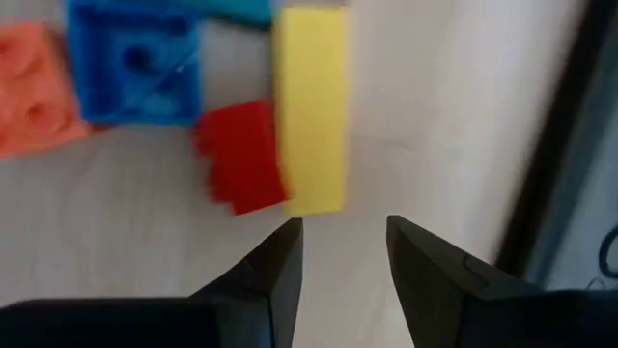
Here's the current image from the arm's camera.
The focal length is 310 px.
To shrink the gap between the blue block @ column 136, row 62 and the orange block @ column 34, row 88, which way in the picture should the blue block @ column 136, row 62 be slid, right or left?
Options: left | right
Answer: left
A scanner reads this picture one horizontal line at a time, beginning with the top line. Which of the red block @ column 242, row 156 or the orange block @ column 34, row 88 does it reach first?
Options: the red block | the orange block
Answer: the orange block
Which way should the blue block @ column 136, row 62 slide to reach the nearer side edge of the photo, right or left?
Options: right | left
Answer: left
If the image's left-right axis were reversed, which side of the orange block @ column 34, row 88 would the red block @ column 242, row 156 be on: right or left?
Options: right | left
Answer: left
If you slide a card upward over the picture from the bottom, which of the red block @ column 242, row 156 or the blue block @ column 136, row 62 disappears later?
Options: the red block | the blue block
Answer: the blue block
